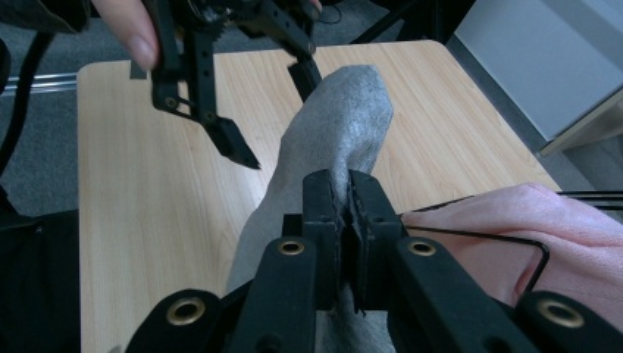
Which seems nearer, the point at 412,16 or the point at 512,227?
the point at 512,227

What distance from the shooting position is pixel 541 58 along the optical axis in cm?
128.3

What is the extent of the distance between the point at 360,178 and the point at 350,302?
1.52 inches

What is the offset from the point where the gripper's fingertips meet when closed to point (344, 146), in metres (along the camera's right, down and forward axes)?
(0.003, -0.019, 0.001)

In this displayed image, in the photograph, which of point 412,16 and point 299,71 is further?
point 412,16

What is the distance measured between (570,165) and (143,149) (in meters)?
1.661

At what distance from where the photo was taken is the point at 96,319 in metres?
0.270

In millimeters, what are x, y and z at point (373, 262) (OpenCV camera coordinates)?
(16, 21, 78)

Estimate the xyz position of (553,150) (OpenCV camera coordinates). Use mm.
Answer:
(1041, -113, 1354)

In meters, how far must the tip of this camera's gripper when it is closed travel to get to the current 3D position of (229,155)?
0.114

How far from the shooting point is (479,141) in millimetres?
479

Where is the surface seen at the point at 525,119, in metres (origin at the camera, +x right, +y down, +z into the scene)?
(0.945, -0.252, 1.389)

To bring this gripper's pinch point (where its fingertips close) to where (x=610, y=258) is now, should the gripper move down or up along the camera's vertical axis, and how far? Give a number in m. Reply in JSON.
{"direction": "down", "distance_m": 0.032}

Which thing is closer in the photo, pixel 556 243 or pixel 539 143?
pixel 556 243

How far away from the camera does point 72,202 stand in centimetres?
93.3

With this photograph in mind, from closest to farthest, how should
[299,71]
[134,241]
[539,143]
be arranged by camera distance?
1. [299,71]
2. [134,241]
3. [539,143]

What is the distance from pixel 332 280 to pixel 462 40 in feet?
6.080

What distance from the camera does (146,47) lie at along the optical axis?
6.23 inches

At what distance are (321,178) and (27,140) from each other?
1284 millimetres

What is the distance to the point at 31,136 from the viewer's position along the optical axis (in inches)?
40.05

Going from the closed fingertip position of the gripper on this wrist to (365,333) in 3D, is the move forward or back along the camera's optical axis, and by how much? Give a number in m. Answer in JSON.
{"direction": "back", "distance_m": 0.021}

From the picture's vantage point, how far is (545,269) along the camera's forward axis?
0.187m

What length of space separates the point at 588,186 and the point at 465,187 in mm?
1313

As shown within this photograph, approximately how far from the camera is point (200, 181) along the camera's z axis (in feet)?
1.172

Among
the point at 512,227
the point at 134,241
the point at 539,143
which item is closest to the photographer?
the point at 512,227

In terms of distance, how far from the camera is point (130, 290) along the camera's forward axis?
28.7cm

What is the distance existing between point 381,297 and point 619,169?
6.238ft
